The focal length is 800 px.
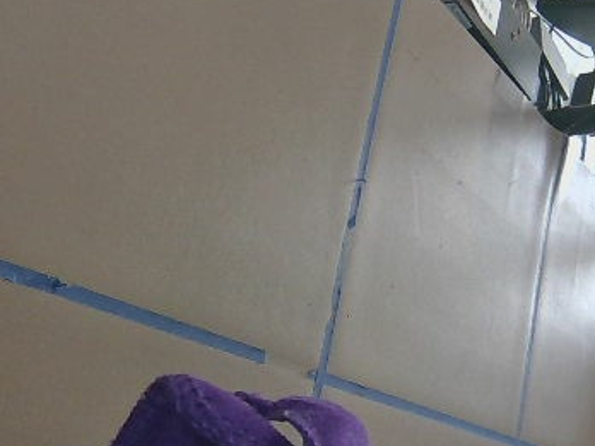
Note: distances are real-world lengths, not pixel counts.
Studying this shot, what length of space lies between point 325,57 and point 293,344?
23.9 cm

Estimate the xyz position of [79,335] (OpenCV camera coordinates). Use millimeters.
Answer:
(-130, 67, 470)

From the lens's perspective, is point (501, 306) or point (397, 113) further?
point (501, 306)

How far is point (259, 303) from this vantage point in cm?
59.7

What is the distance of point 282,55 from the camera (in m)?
0.623

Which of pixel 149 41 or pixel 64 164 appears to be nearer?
pixel 64 164

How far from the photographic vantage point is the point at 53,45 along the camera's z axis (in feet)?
1.513

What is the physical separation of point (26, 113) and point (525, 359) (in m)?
0.717

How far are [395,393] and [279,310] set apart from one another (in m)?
0.189

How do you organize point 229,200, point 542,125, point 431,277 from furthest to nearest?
point 542,125 → point 431,277 → point 229,200

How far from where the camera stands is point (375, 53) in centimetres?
72.4

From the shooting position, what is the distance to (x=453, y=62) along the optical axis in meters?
0.839

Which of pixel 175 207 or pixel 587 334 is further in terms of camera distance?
pixel 587 334

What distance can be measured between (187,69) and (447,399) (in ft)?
1.499

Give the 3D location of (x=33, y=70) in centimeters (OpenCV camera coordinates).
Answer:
(-15.0, -8.7, 45.1)

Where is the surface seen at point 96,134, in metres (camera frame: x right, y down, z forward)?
(-0.123, -0.054, 0.484)

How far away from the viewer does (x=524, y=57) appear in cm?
106.3

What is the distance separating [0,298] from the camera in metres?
0.431

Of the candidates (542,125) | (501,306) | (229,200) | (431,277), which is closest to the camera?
(229,200)

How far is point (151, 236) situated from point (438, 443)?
16.92 inches

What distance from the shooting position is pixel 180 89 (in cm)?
53.9

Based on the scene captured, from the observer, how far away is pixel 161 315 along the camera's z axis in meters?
0.521

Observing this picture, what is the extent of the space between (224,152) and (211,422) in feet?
1.277
